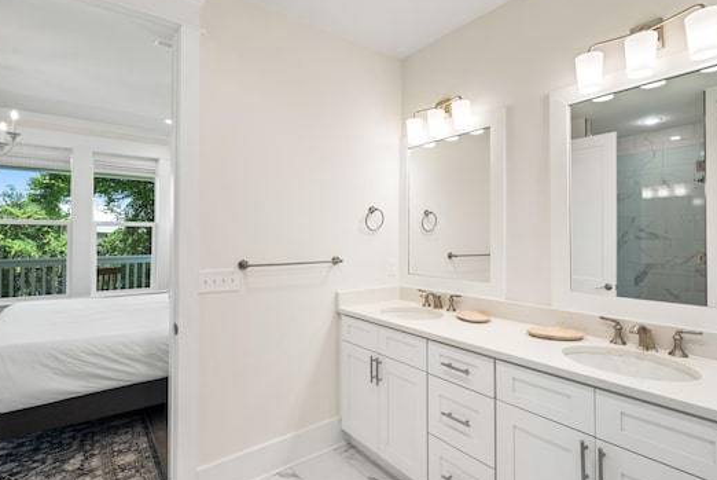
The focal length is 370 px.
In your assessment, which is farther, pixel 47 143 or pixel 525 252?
pixel 47 143

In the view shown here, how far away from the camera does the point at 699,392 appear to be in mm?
1053

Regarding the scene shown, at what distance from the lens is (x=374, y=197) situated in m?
2.63

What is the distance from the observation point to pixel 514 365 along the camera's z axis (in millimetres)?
1445

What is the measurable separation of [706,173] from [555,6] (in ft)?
3.54

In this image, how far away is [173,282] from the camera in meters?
1.90

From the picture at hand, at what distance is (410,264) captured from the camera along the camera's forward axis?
106 inches

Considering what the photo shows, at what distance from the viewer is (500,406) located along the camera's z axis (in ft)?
4.88

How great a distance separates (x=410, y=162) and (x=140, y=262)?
398 cm

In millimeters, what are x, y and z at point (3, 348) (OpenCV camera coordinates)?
(-2074, 633, 2320)

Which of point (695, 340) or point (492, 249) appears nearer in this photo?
point (695, 340)

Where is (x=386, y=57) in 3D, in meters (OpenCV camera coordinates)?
(0.21, -1.33, 2.68)

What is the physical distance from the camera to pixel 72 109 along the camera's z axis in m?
4.05

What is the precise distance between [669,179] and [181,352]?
7.65ft

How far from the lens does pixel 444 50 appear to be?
7.95ft

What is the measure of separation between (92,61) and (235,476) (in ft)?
10.1

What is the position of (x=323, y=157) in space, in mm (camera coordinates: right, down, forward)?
(-214, -526, 2380)

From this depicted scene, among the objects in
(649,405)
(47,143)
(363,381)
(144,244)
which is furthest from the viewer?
(144,244)

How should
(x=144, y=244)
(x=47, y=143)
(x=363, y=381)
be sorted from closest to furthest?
(x=363, y=381)
(x=47, y=143)
(x=144, y=244)

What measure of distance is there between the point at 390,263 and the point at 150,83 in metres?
2.62

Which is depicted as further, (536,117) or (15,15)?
(15,15)

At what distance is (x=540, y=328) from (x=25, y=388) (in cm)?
291

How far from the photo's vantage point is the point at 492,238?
2.15 m
